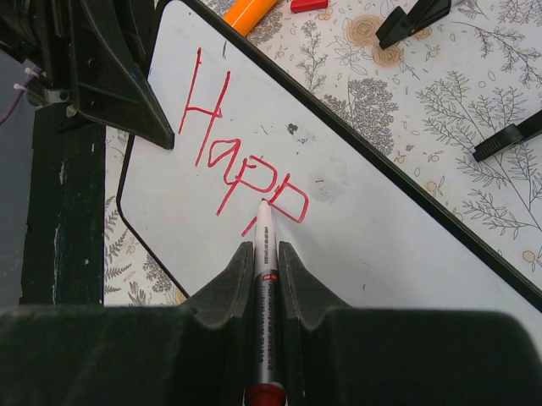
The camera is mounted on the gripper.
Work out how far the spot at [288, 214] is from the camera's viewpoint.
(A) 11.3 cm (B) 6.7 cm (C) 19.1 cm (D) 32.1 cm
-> (C)
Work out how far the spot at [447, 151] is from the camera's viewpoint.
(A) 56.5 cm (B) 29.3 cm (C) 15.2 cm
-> (B)
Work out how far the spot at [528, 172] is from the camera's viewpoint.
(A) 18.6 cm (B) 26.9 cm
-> (B)
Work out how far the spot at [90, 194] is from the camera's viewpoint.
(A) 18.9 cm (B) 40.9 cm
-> (B)
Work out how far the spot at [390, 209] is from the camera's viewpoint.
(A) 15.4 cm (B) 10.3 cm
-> (A)
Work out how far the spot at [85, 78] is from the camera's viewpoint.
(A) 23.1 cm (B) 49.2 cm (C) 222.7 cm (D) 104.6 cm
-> (A)
